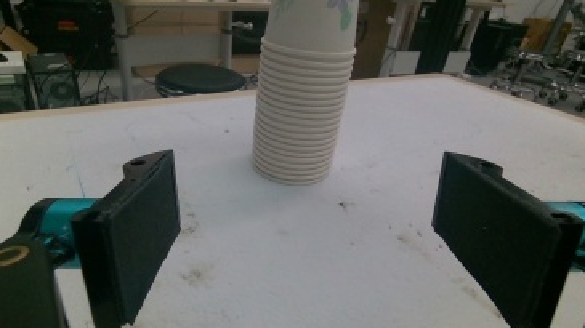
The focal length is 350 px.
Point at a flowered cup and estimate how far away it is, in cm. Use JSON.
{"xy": [314, 2], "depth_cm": 22.4}
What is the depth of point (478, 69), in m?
3.82
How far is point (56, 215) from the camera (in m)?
0.08
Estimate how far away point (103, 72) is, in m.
2.52
